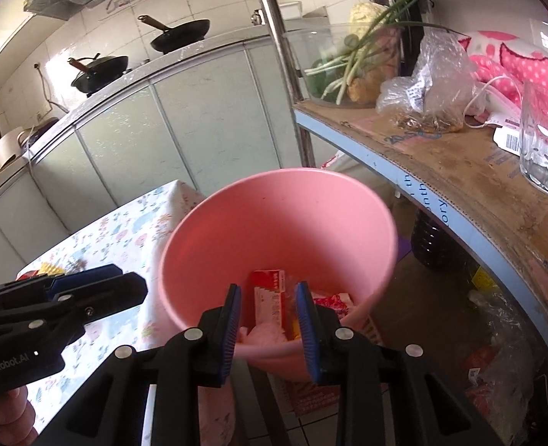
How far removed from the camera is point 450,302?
1.352 ft

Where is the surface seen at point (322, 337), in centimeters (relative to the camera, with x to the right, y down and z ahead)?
(1.7, 4.0, 7.6)

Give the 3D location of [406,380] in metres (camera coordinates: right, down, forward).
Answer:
(0.041, 0.047, 0.051)

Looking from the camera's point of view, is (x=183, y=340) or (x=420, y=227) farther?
(x=420, y=227)

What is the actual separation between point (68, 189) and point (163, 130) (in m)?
0.57

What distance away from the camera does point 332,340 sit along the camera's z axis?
74 millimetres

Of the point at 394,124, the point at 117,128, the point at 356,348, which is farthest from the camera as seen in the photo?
the point at 117,128

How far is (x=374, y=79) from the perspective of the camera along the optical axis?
313 mm

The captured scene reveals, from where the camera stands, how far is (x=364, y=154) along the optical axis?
0.965 feet

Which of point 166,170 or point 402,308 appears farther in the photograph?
point 166,170

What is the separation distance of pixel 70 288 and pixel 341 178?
0.27 m

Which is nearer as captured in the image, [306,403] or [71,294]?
[71,294]

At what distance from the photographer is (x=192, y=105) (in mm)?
807

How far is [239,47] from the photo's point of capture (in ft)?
2.36

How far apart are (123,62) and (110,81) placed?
11.4 cm

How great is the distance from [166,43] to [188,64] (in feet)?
0.91

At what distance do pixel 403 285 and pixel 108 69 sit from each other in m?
1.41

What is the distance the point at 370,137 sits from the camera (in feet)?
0.87

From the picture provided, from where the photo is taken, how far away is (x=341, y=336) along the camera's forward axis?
2.93 inches

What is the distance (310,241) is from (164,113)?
807mm

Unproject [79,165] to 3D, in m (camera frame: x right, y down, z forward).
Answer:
(-0.855, -0.262, 0.764)

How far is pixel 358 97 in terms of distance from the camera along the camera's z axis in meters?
0.34

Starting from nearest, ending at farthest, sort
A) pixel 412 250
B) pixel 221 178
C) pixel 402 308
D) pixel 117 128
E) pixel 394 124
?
pixel 394 124
pixel 402 308
pixel 412 250
pixel 117 128
pixel 221 178
